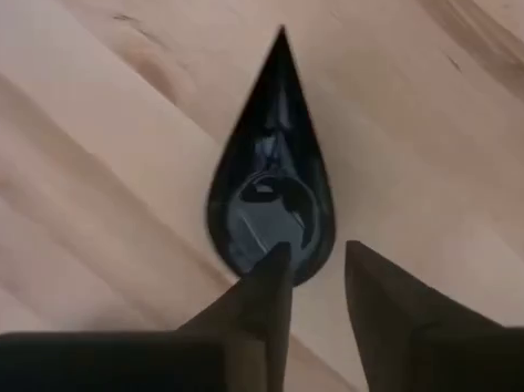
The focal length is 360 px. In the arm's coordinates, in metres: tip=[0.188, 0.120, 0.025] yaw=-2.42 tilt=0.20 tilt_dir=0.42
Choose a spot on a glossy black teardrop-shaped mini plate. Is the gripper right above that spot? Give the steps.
Glossy black teardrop-shaped mini plate: at (270, 183)
Where the gripper would land: (327, 225)
Gap right in the picture: about -0.020 m
Gap up in the picture: about 0.016 m
Picture right, in the arm's axes = (cos(yaw), sin(yaw)) = (cos(-2.42), sin(-2.42)) = (-0.751, -0.661)
Picture up, in the arm's axes = (-sin(yaw), cos(yaw)) = (0.661, -0.751)
Move = gap right * picture right + gap up * picture up = -0.020 * (-0.751, -0.661) + 0.016 * (0.661, -0.751) = (0.026, 0.001) m
New position = tip + move = (0.188, 0.120) + (0.026, 0.001) = (0.214, 0.121) m
Distance to move = sqrt(0.026^2 + 0.001^2) = 0.026 m
Lined up (within 0.02 m)? 0.026 >= 0.02, so no
